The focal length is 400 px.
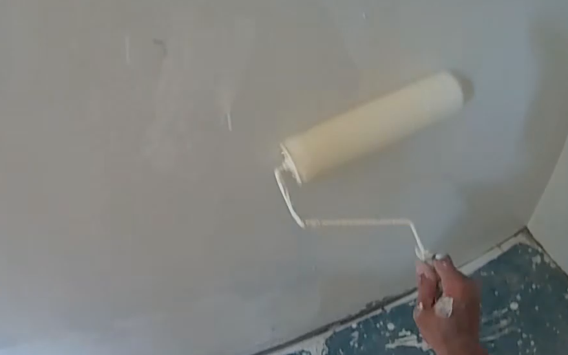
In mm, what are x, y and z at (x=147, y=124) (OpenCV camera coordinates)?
(-137, -52, 378)

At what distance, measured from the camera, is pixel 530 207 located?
3.053 ft

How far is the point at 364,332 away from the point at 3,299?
0.70 meters

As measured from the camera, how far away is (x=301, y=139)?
0.44 meters

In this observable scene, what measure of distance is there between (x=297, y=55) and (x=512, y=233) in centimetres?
89.6

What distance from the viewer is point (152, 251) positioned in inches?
19.12

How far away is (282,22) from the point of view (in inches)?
14.42

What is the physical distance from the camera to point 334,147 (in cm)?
43.3

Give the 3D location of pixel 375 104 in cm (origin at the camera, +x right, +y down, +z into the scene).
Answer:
(10.5, -8.3, 44.2)

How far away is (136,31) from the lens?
1.041 ft

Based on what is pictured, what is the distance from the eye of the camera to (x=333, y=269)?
66.7 centimetres

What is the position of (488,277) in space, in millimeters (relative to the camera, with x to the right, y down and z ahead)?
(520, 260, 895)

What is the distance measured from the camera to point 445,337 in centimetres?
41.1

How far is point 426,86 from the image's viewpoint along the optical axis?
17.69 inches
